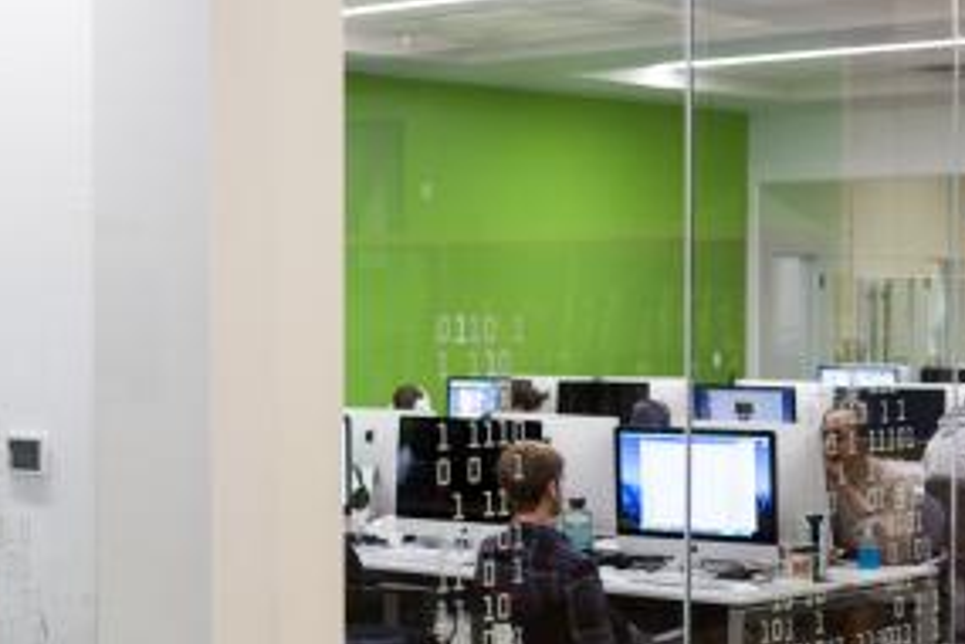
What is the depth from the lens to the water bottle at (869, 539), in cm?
468.8
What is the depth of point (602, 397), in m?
4.109
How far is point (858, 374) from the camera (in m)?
4.633
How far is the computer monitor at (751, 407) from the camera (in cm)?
451.6
